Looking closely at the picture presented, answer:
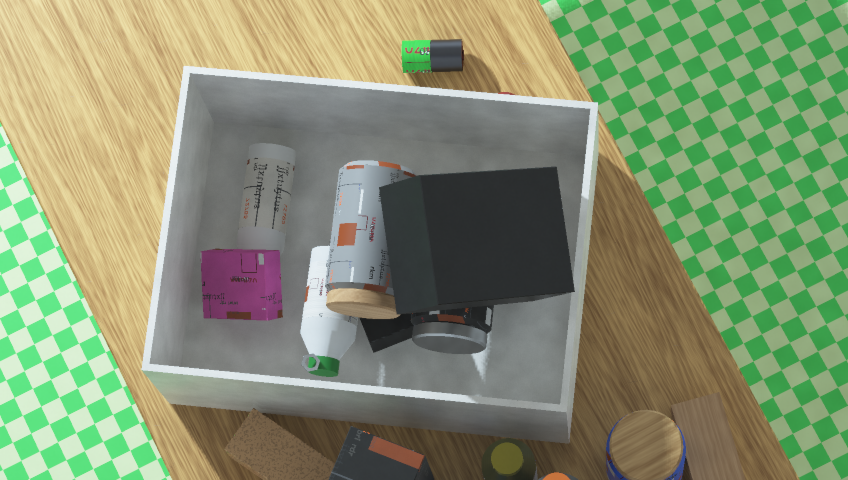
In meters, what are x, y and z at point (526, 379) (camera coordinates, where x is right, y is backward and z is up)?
(0.101, -2.716, -0.138)

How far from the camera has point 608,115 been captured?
3502mm

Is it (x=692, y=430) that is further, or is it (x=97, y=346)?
(x=97, y=346)

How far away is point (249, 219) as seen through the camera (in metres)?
2.727

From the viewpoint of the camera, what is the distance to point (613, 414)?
270.5 cm

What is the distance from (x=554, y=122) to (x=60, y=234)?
522 mm

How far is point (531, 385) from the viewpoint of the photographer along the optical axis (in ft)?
8.904

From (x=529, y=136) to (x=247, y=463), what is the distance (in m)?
0.426

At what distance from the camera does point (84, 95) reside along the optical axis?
2821 mm

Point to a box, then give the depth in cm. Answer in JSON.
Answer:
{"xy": [276, 452], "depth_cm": 266.8}

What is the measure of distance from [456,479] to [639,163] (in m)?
0.886

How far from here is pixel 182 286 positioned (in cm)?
270.9

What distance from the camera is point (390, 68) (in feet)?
9.207

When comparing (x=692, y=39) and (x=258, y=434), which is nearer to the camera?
(x=258, y=434)

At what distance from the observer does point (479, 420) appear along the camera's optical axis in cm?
263.0

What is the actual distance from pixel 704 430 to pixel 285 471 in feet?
1.342

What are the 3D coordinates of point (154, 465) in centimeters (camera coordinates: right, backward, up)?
(-33.7, -343.0, -28.2)

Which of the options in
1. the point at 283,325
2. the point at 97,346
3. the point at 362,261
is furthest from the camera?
the point at 97,346
